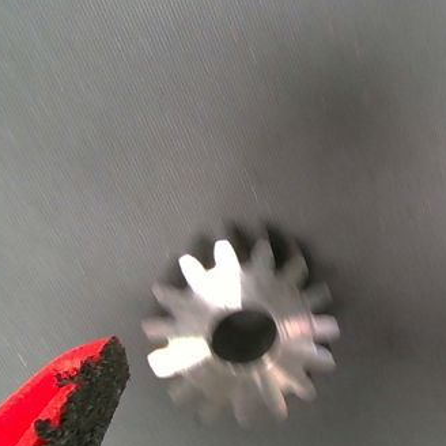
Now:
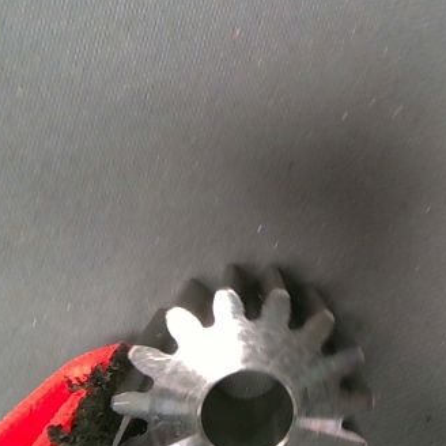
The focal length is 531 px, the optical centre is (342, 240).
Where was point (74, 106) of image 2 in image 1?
[103, 94]
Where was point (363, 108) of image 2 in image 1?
[338, 93]
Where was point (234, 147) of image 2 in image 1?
[232, 126]
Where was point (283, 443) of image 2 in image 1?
[272, 356]
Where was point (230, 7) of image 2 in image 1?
[227, 9]
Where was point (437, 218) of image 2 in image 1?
[398, 183]
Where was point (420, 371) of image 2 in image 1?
[383, 305]
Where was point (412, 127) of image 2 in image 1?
[378, 108]
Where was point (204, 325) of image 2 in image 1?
[207, 268]
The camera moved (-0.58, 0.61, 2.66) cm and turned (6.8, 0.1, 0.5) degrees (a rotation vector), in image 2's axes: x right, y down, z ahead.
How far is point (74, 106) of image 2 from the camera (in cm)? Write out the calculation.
Match in image 1: (103, 94)
Lens distortion: small
Corrected for the turn = (103, 94) rotated by (-6.8, -0.1, -0.5) degrees = (107, 162)
Parallax in y = 162 - 106 = 56 px
Pixels from centre = 162 - 240 = -78 px
Depth = (focal length * move down - pixels from centre * move ahead) / parallax = (531 * 0.61 - (-78) * 2.66) / 56 = (323.91 - (-207.48)) / 56 = 531.39 / 56 = 9.5 cm
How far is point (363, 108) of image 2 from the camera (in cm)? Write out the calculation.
Match in image 1: (338, 93)
Lens distortion: small
Corrected for the turn = (338, 93) rotated by (-6.8, -0.1, -0.5) degrees = (336, 159)
Parallax in y = 159 - 108 = 51 px
Pixels from centre = 159 - 240 = -81 px
Depth = (focal length * move down - pixels from centre * move ahead) / parallax = (531 * 0.61 - (-81) * 2.66) / 51 = (323.91 - (-215.46)) / 51 = 539.37 / 51 = 10.6 cm
